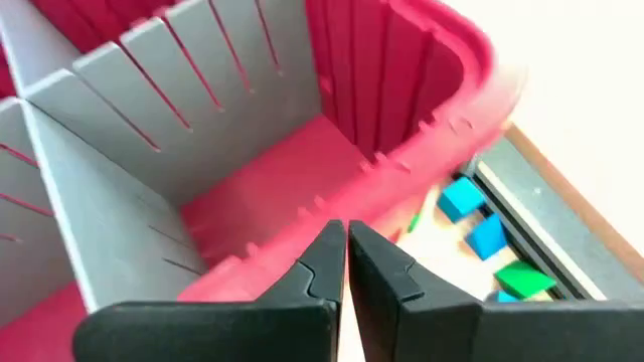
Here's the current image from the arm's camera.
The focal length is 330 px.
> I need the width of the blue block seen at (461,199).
4.0cm
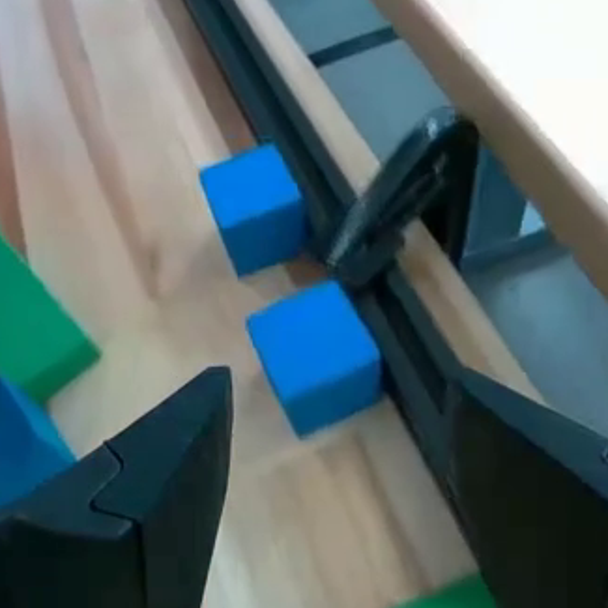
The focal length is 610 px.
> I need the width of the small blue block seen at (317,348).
3.1cm
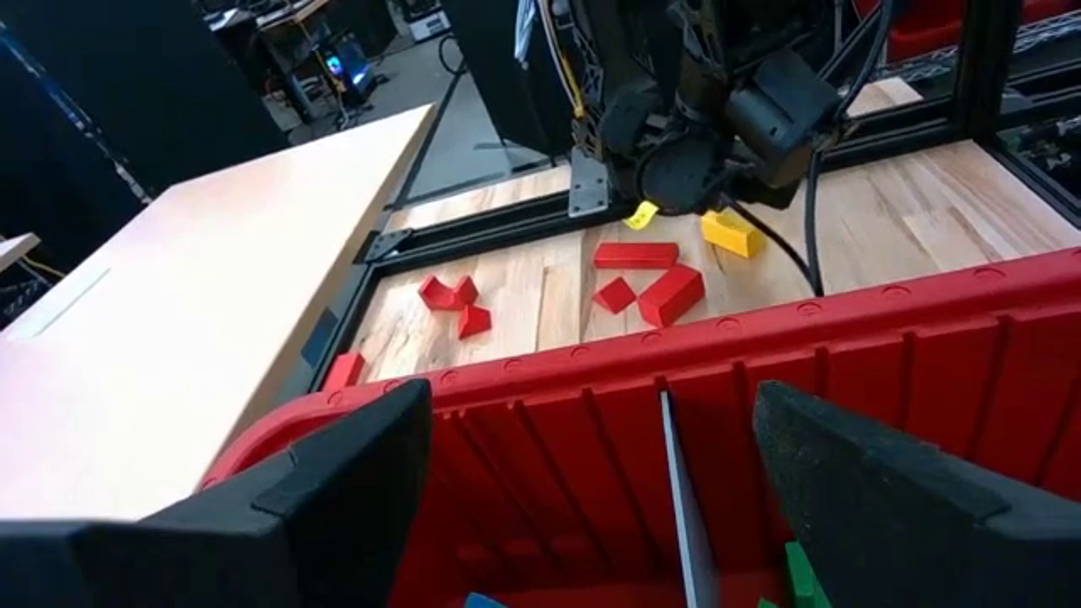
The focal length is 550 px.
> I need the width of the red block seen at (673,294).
4.1cm
